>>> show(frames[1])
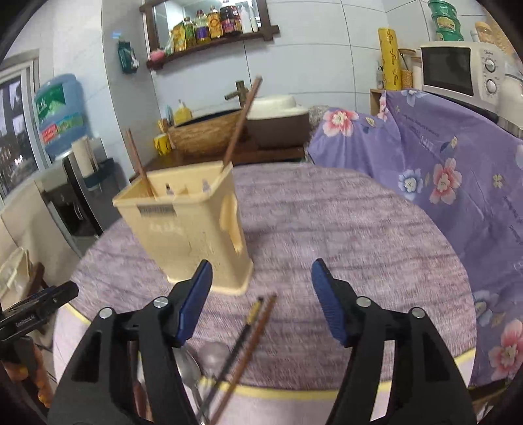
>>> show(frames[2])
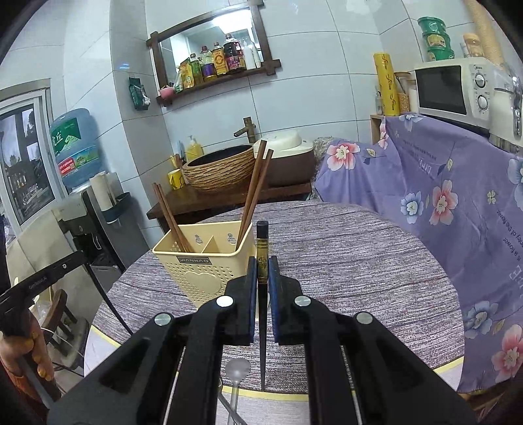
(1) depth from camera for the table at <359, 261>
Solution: 13.6 inches.
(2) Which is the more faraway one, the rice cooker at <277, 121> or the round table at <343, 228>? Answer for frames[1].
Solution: The rice cooker.
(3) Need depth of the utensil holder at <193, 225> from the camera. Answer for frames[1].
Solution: 7.1 inches.
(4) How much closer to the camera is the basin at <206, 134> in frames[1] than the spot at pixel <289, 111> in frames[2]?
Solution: 13.3 inches.
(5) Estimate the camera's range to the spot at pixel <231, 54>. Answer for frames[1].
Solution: 33.1 inches.
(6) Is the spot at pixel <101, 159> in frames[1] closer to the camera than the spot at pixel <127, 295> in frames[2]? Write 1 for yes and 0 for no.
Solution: 0
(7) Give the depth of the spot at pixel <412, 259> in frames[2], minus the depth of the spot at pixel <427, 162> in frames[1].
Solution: -9.0 inches.
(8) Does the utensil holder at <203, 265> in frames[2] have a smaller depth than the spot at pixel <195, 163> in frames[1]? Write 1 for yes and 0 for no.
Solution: 1
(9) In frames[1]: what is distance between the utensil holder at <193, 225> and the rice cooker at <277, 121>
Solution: 21.4 inches.
